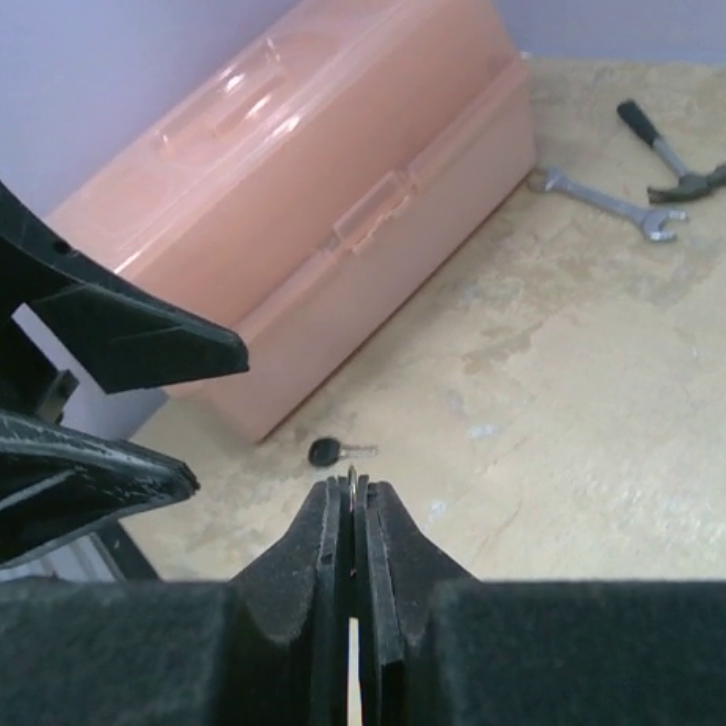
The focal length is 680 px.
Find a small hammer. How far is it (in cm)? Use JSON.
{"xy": [696, 184], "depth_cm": 56.3}
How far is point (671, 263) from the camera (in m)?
0.54
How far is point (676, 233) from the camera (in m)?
0.56
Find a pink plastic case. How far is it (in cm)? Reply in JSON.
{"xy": [289, 203], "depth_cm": 51.6}
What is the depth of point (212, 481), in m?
0.61
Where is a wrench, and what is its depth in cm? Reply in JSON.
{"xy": [549, 179], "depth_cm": 65.9}
